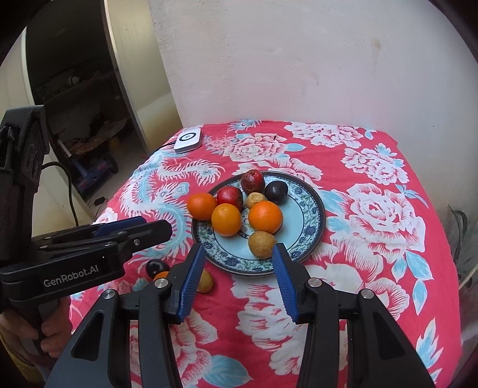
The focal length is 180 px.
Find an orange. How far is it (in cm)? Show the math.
Pixel: (226, 220)
Edges: (226, 203), (226, 236)
Size in pixels = 236 − 203 = 33 px
Actual size ≈ 3.4 cm
Depth = focal length × actual size ÷ size in pixels = 180 × 3.4 ÷ 33 = 18.5 cm
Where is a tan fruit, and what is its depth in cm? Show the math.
Pixel: (261, 243)
Edges: (256, 257), (265, 232)
Size in pixels = √((265 − 256)² + (257 − 232)²) = 27 px
Actual size ≈ 2.4 cm
Depth = focal length × actual size ÷ size in pixels = 180 × 2.4 ÷ 27 = 16.0 cm
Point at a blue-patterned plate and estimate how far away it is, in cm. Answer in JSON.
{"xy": [301, 232], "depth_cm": 18.2}
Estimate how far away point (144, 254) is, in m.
0.198
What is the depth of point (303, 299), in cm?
7.0
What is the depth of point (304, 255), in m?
0.151
